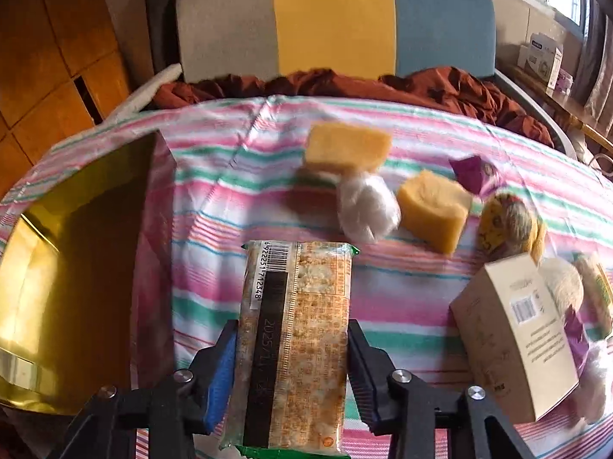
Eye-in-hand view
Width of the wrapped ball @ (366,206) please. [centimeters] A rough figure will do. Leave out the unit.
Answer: 4
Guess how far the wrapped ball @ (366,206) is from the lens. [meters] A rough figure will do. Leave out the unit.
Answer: 0.17
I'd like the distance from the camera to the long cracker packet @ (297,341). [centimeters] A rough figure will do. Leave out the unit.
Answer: 10
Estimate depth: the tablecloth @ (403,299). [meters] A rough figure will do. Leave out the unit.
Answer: 0.17
